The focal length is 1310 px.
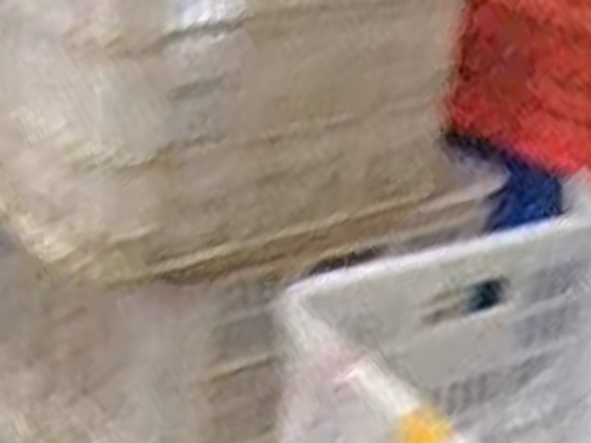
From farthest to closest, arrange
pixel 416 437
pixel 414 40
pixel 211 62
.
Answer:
pixel 414 40, pixel 211 62, pixel 416 437

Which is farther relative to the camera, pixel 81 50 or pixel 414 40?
pixel 414 40

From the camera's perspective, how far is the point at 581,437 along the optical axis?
1262 millimetres

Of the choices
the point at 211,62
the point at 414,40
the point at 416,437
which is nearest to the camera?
the point at 416,437

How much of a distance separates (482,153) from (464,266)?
0.20 metres

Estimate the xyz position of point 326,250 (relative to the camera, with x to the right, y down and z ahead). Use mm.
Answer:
(27, 26, 1181)

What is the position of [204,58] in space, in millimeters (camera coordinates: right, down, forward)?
(-71, -127, 1025)

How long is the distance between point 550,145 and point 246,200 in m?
0.37

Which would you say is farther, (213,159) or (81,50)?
(213,159)

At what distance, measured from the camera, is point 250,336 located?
3.839 feet

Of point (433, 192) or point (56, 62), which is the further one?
point (433, 192)

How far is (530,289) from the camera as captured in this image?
3.844 feet

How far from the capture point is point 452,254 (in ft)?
3.73

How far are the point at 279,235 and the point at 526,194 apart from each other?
32.1 centimetres

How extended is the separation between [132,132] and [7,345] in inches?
22.73

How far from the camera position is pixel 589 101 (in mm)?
1294

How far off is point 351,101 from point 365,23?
68 millimetres

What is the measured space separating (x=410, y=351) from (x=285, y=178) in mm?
187

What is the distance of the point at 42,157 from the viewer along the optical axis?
104.6 centimetres

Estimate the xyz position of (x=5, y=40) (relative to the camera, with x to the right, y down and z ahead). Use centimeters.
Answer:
(-23.4, -14.6, 104.5)

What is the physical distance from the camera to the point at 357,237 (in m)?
1.21

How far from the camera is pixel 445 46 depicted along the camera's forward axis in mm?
1192

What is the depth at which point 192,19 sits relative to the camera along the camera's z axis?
1.00 m
